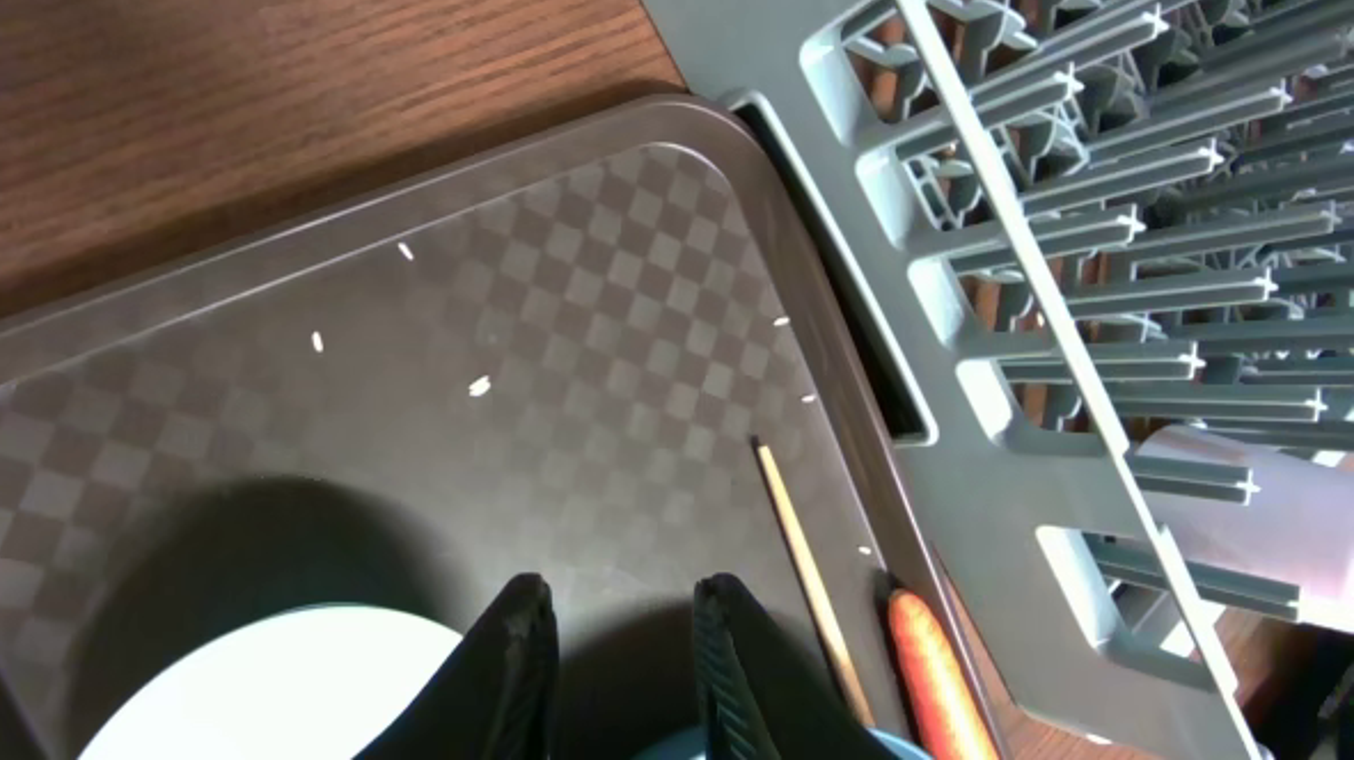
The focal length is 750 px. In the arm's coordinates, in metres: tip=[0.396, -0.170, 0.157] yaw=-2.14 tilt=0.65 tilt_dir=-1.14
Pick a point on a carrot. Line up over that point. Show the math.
Carrot: pixel (949, 722)
Spot straight below the gripper: (434, 488)
Error right in the picture ≈ 0.201 m
Error up in the picture ≈ -0.099 m
Picture right, in the arm's axes = (cos(yaw), sin(yaw)) = (cos(-2.14), sin(-2.14)) = (-0.539, -0.842)
Picture up, in the arm's axes = (-sin(yaw), cos(yaw)) = (0.842, -0.539)
Move = error right * picture right + error up * picture up = 0.201 * (-0.539, -0.842) + (-0.099) * (0.842, -0.539) = (-0.192, -0.116) m
Goal = tip + move = (0.396, -0.170) + (-0.192, -0.116) = (0.204, -0.286) m
Length of the move = sqrt((-0.192)^2 + (-0.116)^2) = 0.224 m
Already lined up (within 0.02 m)? 0.224 >= 0.02, so no
